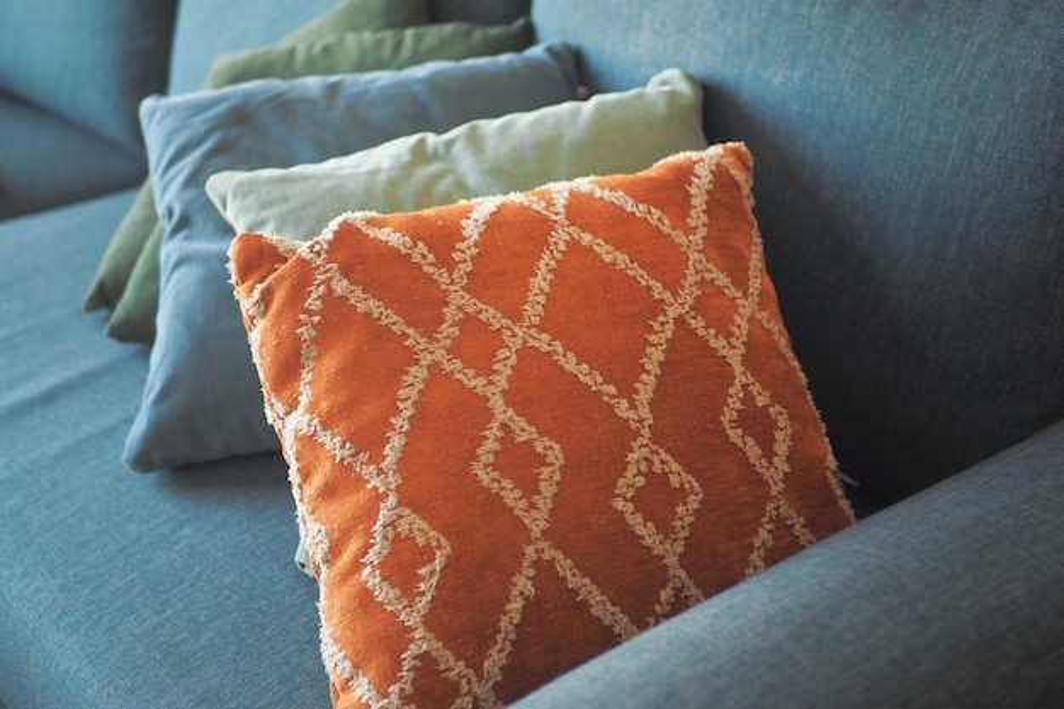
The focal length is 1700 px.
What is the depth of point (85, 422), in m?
1.793
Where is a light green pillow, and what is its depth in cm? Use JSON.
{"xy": [473, 158], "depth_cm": 163.1}
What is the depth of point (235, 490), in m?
1.668
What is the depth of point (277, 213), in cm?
157.0
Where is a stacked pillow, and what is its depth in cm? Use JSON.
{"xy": [532, 425], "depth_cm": 136.9}
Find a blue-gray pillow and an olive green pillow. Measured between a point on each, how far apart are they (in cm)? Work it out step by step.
Blue-gray pillow: pixel (199, 235), depth ~ 172.0 cm
Olive green pillow: pixel (325, 62), depth ~ 190.9 cm
Difference across the image ~ 23.3 cm
Depth difference = 190.9 - 172.0 = 18.9 cm
Total distance = sqrt(difference across the image**2 + depth difference**2) = sqrt(23.3**2 + 18.9**2) = 30.0 cm
